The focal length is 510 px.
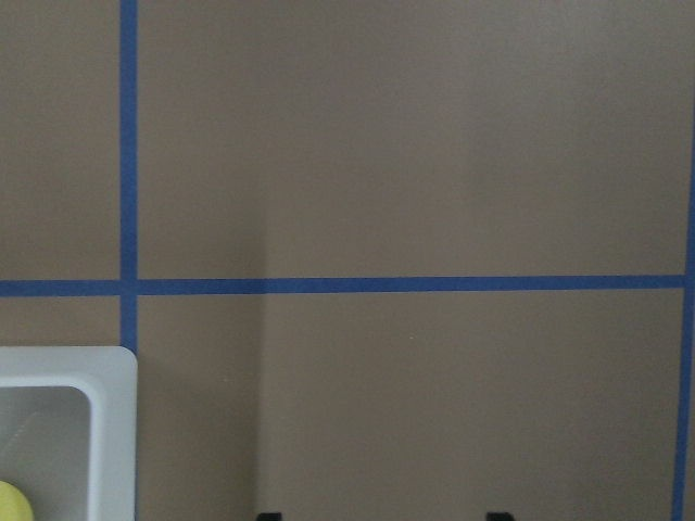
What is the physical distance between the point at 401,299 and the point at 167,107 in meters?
0.193

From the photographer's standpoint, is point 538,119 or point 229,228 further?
point 538,119

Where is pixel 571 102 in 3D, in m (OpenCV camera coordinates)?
(0.158, -0.114, 0.357)

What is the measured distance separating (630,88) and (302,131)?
0.240m

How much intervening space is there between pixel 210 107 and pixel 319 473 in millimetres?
250

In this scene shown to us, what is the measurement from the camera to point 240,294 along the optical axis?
0.326m

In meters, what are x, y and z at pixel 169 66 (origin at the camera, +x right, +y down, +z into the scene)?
(-0.110, -0.121, 0.311)

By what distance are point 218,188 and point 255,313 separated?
83mm

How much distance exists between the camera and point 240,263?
324 millimetres

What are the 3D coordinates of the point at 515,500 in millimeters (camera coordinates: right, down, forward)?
(121, 173, 366)

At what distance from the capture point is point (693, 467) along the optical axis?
39.1 centimetres

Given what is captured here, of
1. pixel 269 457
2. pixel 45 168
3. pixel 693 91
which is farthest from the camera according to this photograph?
pixel 693 91

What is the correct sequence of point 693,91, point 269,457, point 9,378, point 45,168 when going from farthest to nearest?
point 693,91 → point 269,457 → point 45,168 → point 9,378

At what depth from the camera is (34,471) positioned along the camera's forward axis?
1.016ft

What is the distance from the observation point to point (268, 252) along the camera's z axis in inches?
12.88

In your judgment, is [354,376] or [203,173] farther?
[354,376]

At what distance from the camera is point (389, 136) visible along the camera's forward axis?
33.6cm

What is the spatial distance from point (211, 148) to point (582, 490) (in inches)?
14.17

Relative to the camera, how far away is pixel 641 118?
0.367m

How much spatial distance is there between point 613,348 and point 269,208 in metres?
0.269

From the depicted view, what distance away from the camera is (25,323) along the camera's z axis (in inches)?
12.00

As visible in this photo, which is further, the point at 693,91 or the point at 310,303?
the point at 693,91

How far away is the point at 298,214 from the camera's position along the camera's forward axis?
32.9cm
